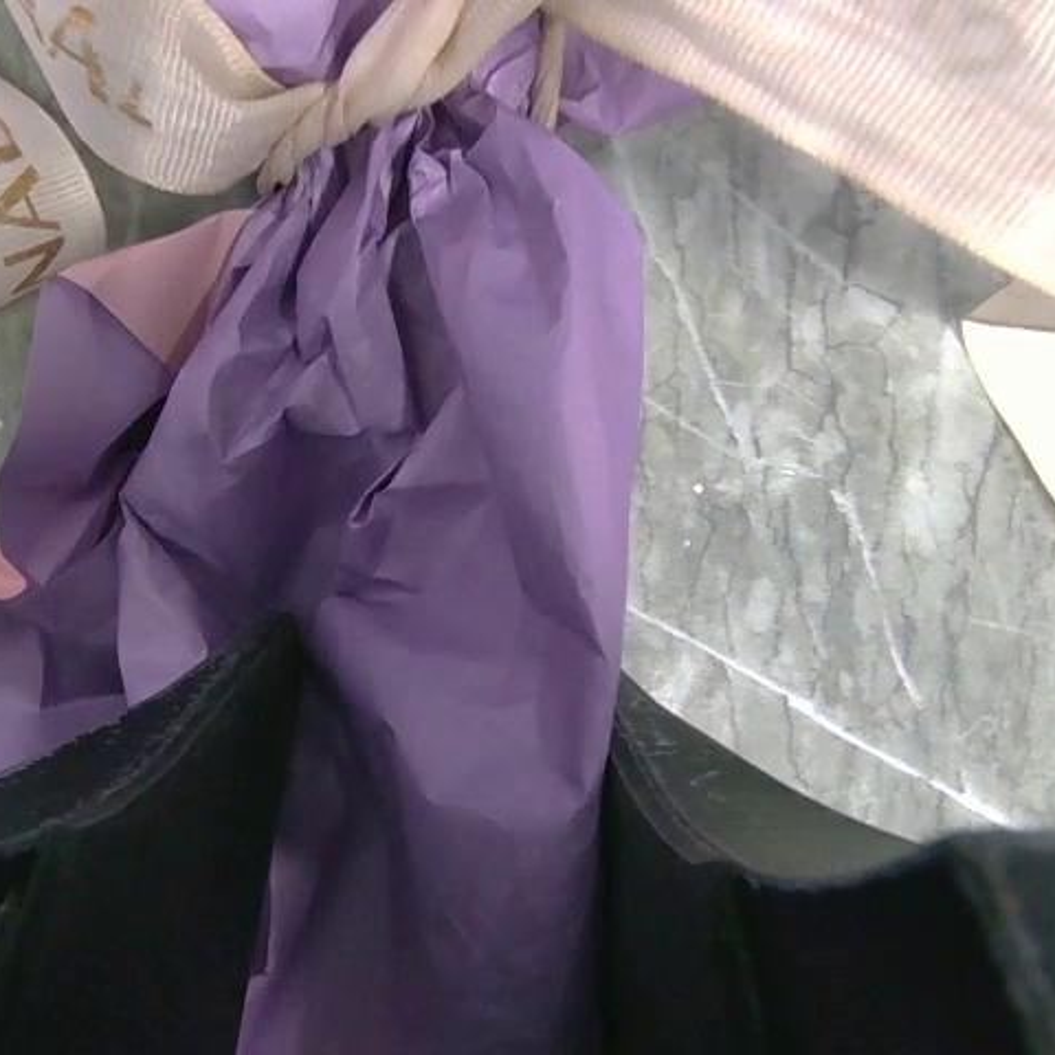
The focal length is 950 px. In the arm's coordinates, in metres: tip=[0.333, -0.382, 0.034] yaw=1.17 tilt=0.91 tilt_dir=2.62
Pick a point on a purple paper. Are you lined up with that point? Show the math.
Purple paper: at (361, 478)
Spot straight below the gripper: (420, 644)
Error right in the image ≈ -0.011 m
Error up in the image ≈ 0.025 m
Image right, in the arm's axes = (cos(yaw), sin(yaw)) = (cos(1.17), sin(1.17)) = (0.390, 0.921)
Image up, in the arm's axes = (-sin(yaw), cos(yaw)) = (-0.921, 0.390)
Move = error right × image right + error up × image up = -0.011 × (0.390, 0.921) + 0.025 × (-0.921, 0.390) = (-0.027, 0.000) m
Target = tip + move = (0.333, -0.382) + (-0.027, 0.000) = (0.306, -0.382) m
Distance to move = √((-0.027)² + 0.000²) = 0.027 m
Lined up (within 0.02 m)? 0.027 ≥ 0.02, so no
